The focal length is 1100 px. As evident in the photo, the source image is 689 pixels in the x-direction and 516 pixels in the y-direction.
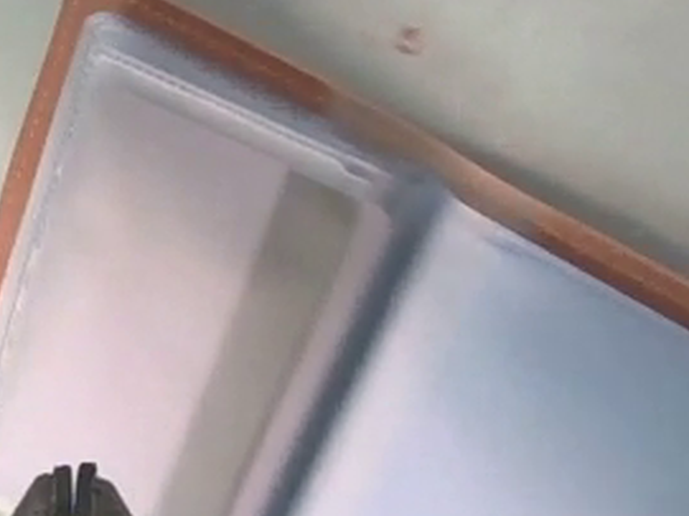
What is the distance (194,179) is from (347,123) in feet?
0.087

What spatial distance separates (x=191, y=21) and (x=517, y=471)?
0.095 metres

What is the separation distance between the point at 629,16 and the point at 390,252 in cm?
4.6

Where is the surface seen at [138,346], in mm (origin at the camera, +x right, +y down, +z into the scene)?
(-37, 16, 197)

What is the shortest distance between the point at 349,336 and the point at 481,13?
52 millimetres

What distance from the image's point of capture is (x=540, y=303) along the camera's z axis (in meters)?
0.174

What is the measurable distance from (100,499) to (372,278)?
65 millimetres

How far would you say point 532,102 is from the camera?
0.173 meters

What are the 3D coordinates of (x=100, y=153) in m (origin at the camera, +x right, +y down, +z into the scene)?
(-0.042, -0.018, 0.188)

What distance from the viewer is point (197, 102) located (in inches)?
7.10

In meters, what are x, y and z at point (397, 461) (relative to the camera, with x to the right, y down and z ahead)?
(0.008, 0.033, 0.184)

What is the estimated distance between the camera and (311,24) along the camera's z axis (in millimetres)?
189

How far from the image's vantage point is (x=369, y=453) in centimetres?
18.5

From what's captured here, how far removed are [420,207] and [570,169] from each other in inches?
0.87

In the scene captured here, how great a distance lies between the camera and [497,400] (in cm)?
17.8

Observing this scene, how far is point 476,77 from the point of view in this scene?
17.6 centimetres

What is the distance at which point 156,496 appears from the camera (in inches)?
7.93

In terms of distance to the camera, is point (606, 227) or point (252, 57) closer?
point (606, 227)

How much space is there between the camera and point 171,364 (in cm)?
19.5
